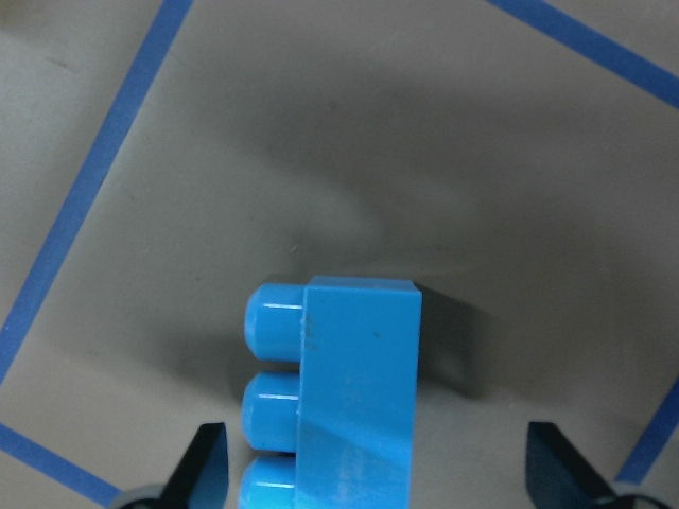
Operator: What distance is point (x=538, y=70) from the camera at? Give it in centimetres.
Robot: around 17.9 cm
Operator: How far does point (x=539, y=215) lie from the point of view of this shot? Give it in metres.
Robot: around 0.182 m
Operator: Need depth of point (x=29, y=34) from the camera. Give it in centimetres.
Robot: around 18.2 cm
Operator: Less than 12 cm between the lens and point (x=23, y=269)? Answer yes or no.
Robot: no
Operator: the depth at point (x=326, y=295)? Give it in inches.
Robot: around 6.1 in
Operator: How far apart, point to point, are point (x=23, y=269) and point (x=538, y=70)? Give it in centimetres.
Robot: around 20.6 cm
